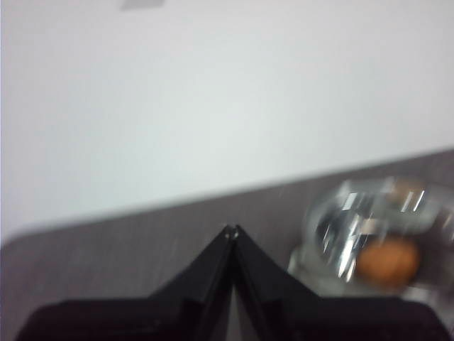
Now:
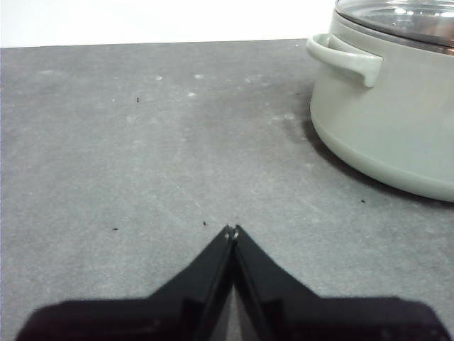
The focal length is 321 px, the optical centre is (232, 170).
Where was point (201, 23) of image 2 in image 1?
[196, 183]
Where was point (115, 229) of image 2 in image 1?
out of view
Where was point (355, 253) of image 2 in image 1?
out of view
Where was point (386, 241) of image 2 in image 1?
out of view
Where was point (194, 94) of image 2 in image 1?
hidden
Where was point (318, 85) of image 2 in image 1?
hidden
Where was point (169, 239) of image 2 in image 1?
out of view
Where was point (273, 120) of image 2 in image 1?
hidden
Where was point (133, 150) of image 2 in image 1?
out of view
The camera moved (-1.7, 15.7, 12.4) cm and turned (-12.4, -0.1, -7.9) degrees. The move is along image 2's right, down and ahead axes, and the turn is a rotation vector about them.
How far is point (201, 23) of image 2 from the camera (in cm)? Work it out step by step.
In image 1: (196, 183)
Lens distortion: small
With the camera's turn undone = (196, 183) rotated by (12.4, 0.1, 7.9) degrees = (199, 108)
Parallax in y = 108 - 23 = 85 px
Pixels from centre = 108 - 170 = -62 px
Depth = (focal length * move down - pixels from centre * move ahead) / parallax = (321 * 15.7 - (-62) * 12.4) / 85 = (5039.7 - (-768.8)) / 85 = 5808.5 / 85 = 68.3 cm
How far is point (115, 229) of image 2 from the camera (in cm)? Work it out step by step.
In image 1: out of view, so can't triangulate
Estimated depth ≈ 26.4 cm
